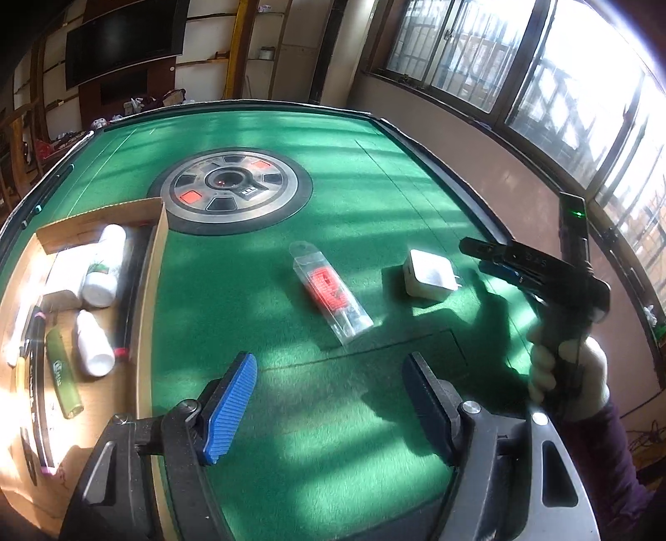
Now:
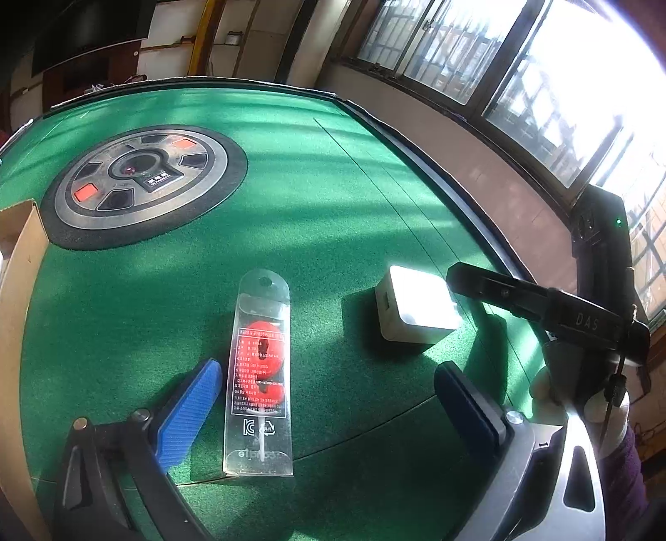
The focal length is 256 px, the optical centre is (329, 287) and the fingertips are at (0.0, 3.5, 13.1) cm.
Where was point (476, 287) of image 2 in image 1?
[472, 252]
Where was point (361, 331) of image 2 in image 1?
[393, 289]
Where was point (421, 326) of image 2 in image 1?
[430, 285]
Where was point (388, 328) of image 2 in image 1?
[410, 286]
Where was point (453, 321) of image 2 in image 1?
[453, 284]
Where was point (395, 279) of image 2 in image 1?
[414, 256]
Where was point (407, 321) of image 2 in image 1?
[421, 281]
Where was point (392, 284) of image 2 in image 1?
[411, 259]
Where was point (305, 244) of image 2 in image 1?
[357, 237]
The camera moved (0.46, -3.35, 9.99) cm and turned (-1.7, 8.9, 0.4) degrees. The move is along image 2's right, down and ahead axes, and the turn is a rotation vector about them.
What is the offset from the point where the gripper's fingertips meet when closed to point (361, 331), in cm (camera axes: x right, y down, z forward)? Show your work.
Match in image 1: (393, 289)
Lens distortion: small
Without the rotation = (393, 289) rotated by (1.7, -8.9, -0.4) degrees = (352, 281)
Parallax in y = 281 - 331 = -50 px
Pixels from centre = 281 - 287 = -6 px
Depth = (focal length · move down - pixels from centre · move ahead) / parallax = (256 · (-3.35) - (-6) · 9.99) / (-50) = (-857.6 - (-59.94)) / (-50) = -797.66 / (-50) = 16.0 cm
Right of the camera = (x - centre x) · depth / focal length = (361 - 329) · 16.0 / 256 = 2.0 cm
Down from the camera = (y - centre y) · depth / focal length = (331 - 287) · 16.0 / 256 = 2.8 cm
From the fingertips = (right, down, depth) - fingertips = (2.0, 2.8, 16.0) - (0.0, 3.5, 13.1) = (2.0, -0.7, 2.9) cm
Between the fingers? no
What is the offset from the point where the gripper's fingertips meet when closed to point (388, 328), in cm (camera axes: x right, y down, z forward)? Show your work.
Match in image 1: (410, 286)
Lens distortion: small
Without the rotation = (410, 286) rotated by (1.7, -8.9, -0.4) degrees = (368, 278)
Parallax in y = 278 - 328 = -50 px
Pixels from centre = 278 - 287 = -9 px
Depth = (focal length · move down - pixels from centre · move ahead) / parallax = (256 · (-3.35) - (-9) · 9.99) / (-50) = (-857.6 - (-89.91)) / (-50) = -767.69 / (-50) = 15.4 cm
Right of the camera ≈ 3.7 cm
Down from the camera ≈ 2.5 cm
From the fingertips = (right, down, depth) - fingertips = (3.7, 2.5, 15.4) - (0.0, 3.5, 13.1) = (3.7, -1.0, 2.3) cm
Between the fingers? no
